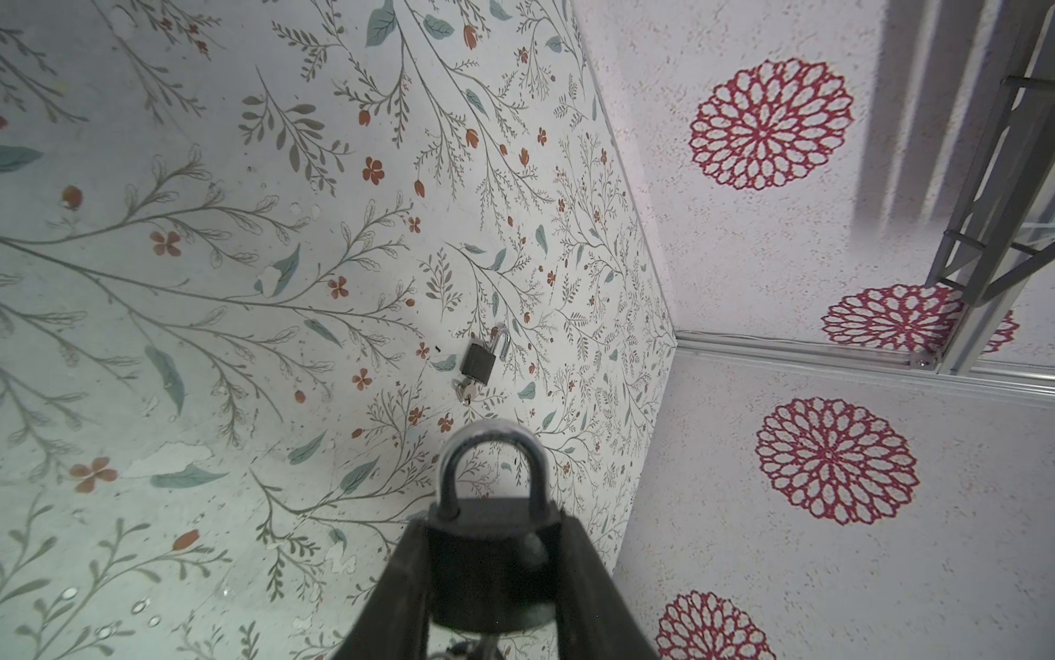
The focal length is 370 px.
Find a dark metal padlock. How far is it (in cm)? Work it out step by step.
Pixel: (496, 537)
Opposite edges: (427, 523), (559, 530)
Size in the image = √((559 - 427)² + (530 - 523)²) = 132 px
Physical size ≈ 3.2 cm
Distance from the camera = focal length × physical size / size in the image = 370 × 3.2 / 132 = 9.0 cm
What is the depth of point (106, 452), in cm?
17.0
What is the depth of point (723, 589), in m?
0.625
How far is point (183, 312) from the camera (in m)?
0.187
